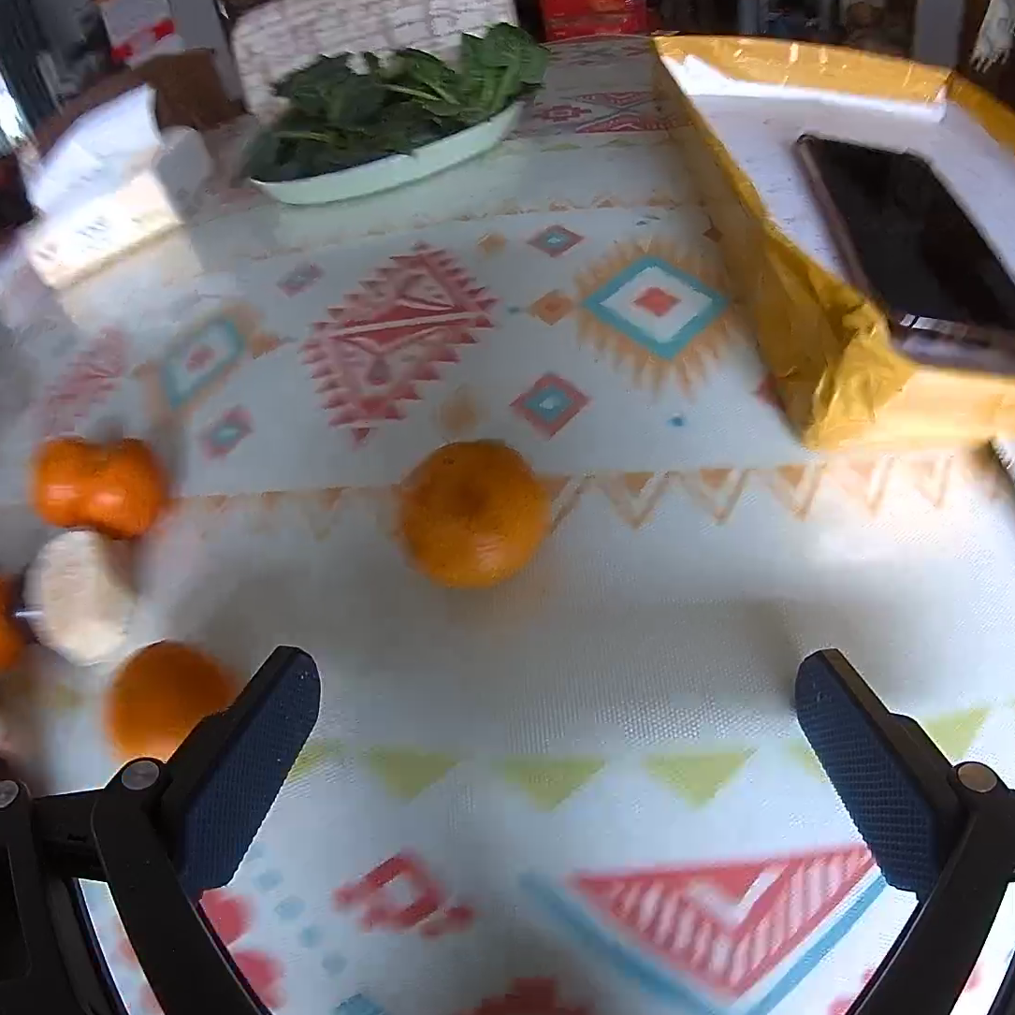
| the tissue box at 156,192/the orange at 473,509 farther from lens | the tissue box |
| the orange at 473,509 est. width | 3.0 centimeters |
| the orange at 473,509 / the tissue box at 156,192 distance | 35.2 centimeters |
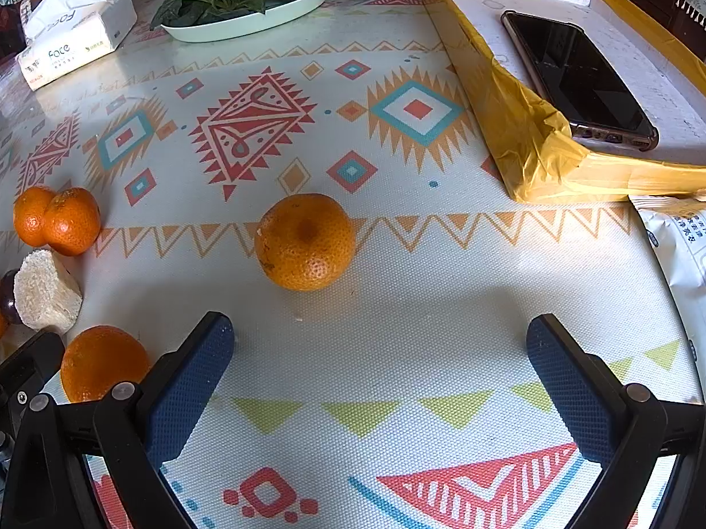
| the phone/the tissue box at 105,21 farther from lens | the tissue box |
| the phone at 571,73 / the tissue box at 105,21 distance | 42.0 centimeters |
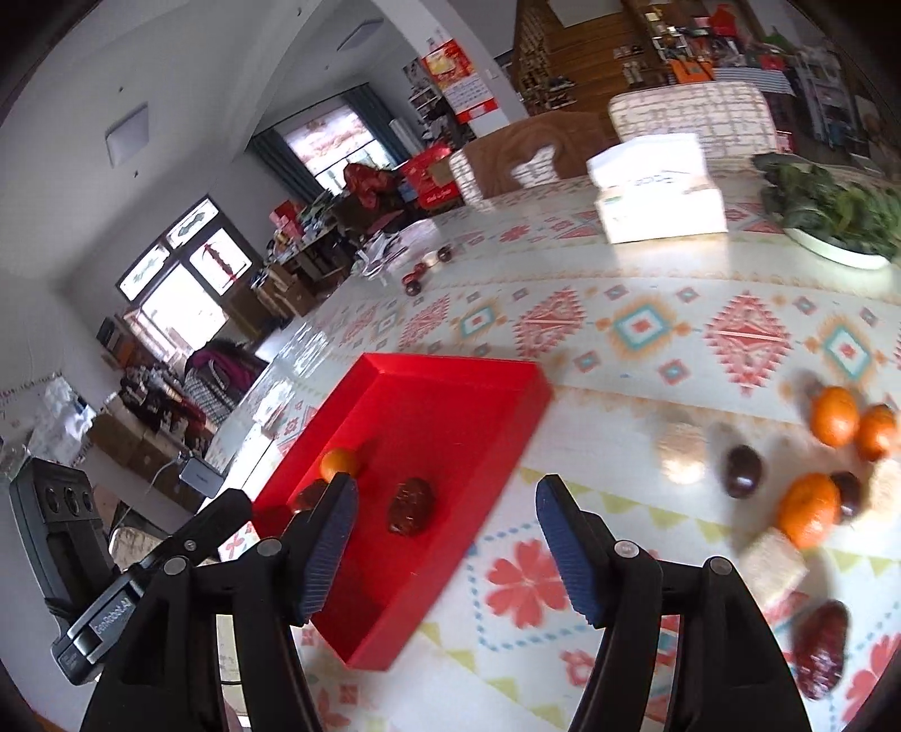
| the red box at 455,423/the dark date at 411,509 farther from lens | the red box |
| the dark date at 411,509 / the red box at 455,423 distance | 8.7 centimeters |
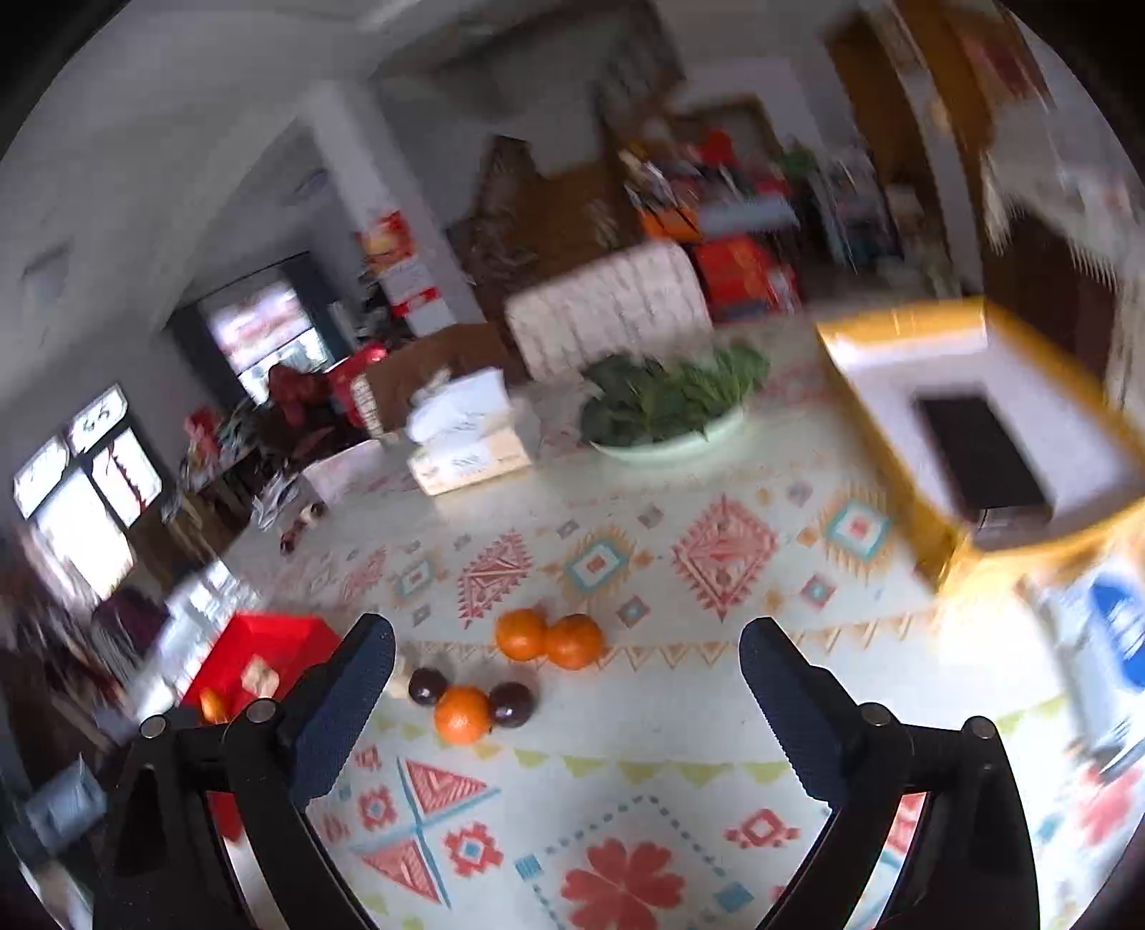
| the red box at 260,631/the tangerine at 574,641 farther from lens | the red box |
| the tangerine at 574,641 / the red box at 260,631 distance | 43.7 centimeters |
